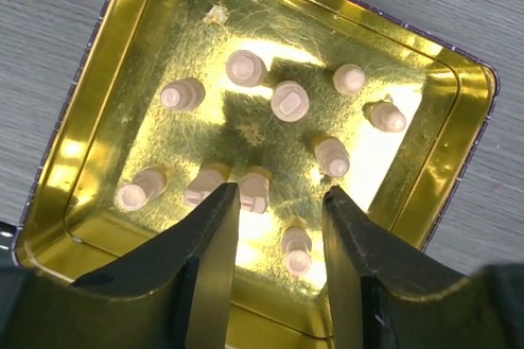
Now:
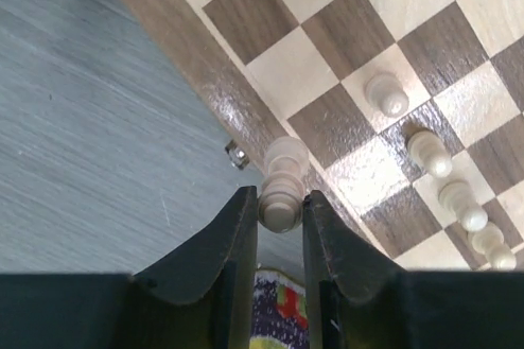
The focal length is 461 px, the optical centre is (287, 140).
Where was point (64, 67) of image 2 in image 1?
out of view
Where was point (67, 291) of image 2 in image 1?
on the gripper
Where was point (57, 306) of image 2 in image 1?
on the gripper
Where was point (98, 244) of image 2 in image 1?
out of view
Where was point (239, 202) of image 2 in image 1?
on the gripper
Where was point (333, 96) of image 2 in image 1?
out of view
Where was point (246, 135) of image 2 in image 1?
out of view
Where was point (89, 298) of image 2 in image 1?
on the gripper
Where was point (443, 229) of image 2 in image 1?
out of view
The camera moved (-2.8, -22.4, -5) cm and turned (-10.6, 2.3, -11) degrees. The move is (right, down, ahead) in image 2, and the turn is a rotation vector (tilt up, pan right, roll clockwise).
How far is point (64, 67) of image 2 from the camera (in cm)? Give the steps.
Match in image 1: out of view, so can't triangulate
Depth by eye ~ 22.8 cm
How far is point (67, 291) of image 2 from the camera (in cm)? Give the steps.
Match in image 1: it moves with the camera, so can't triangulate
Depth by eye ~ 3.3 cm
